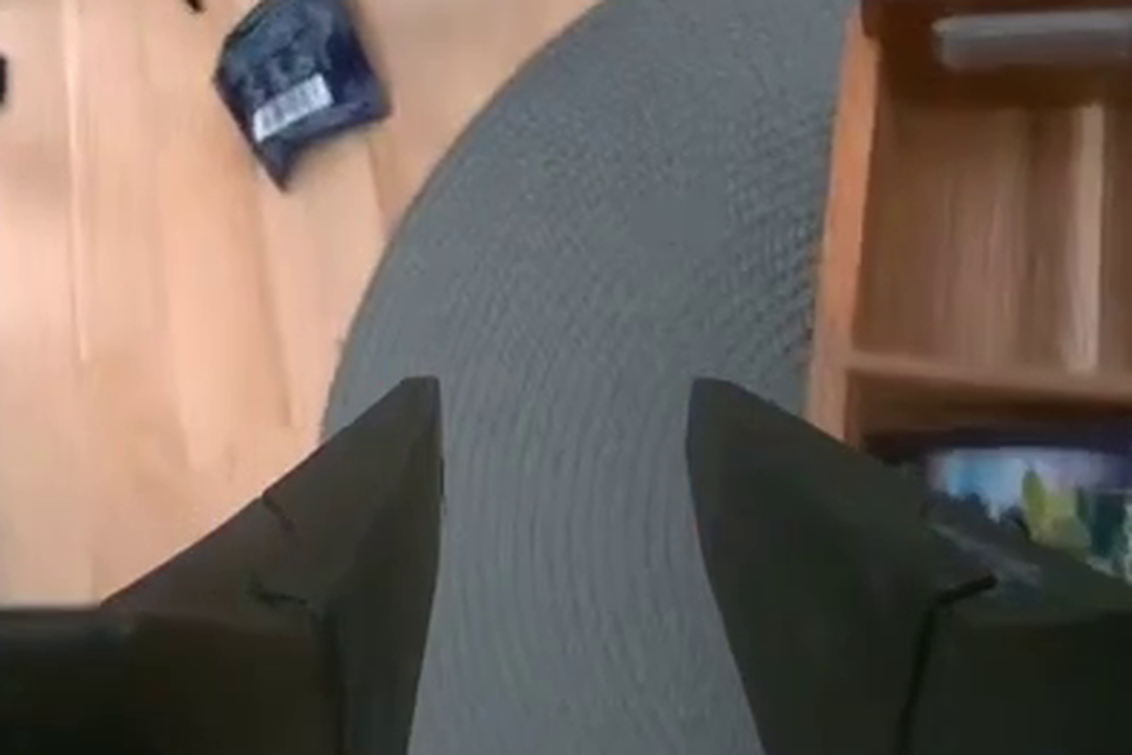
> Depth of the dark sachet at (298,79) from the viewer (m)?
0.333 m
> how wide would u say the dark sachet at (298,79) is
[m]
0.055 m
